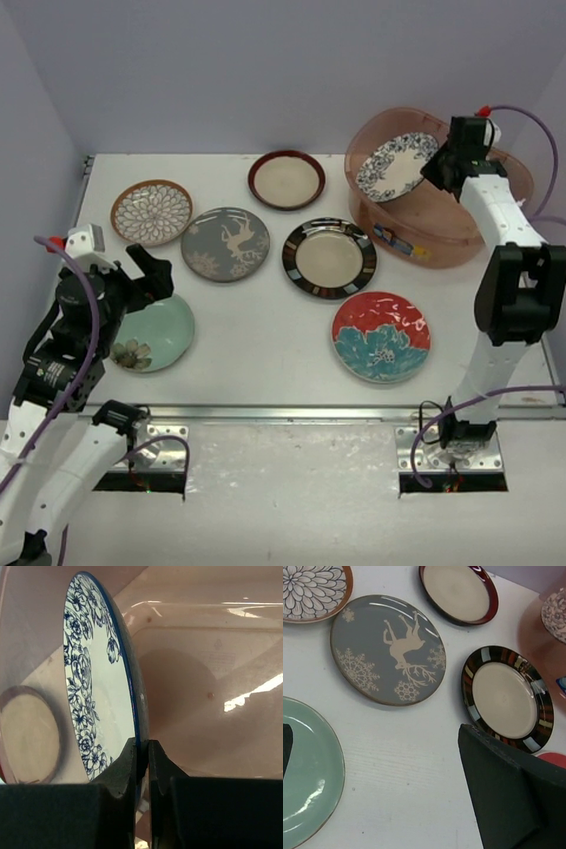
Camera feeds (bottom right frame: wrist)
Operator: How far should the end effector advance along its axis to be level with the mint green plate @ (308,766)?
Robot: 8.3 centimeters.
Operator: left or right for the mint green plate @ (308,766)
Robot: Left.
